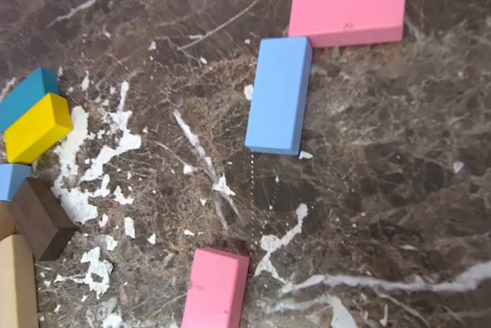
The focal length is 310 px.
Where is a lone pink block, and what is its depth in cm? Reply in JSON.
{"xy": [212, 314], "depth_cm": 16.8}
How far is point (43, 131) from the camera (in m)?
0.248
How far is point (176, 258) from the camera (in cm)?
20.0
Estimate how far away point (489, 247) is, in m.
0.138
